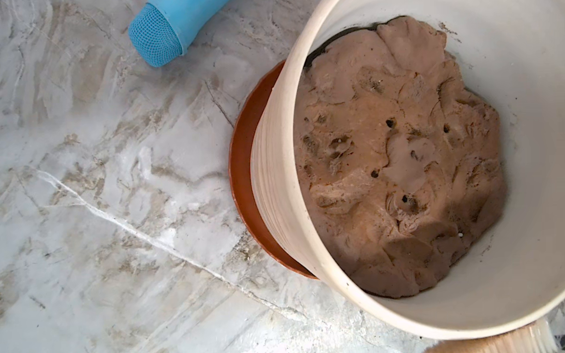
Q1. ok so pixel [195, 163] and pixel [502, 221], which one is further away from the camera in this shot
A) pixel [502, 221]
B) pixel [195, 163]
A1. B

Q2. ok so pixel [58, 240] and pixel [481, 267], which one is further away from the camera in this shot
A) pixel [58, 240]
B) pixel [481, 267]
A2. A

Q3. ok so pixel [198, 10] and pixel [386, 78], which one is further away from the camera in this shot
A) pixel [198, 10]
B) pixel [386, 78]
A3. A

